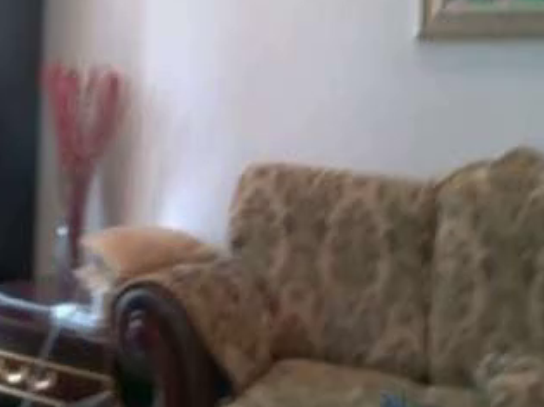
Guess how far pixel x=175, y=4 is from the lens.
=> Close to 2537 mm.
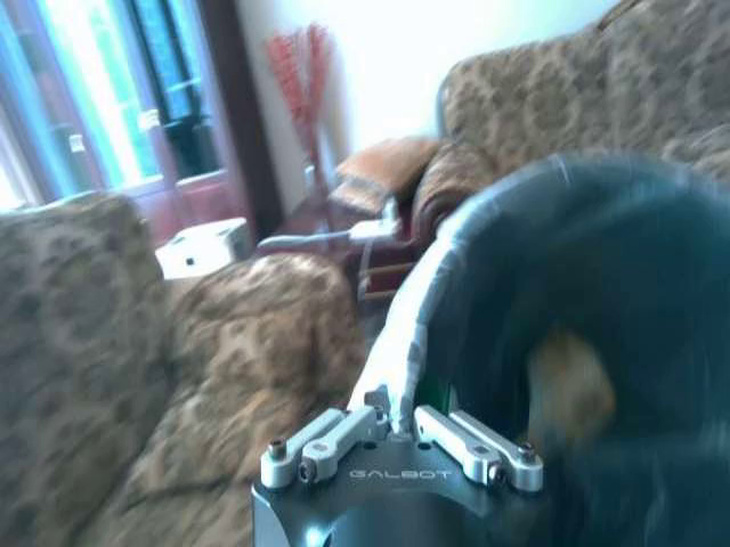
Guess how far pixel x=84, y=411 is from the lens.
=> Close to 895 mm.
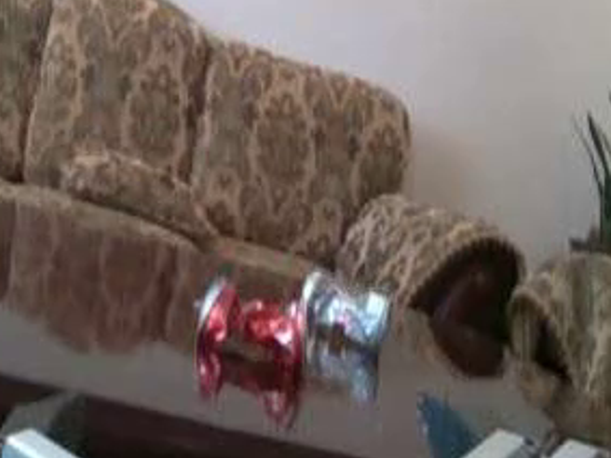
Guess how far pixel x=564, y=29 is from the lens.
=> Close to 3063 mm.
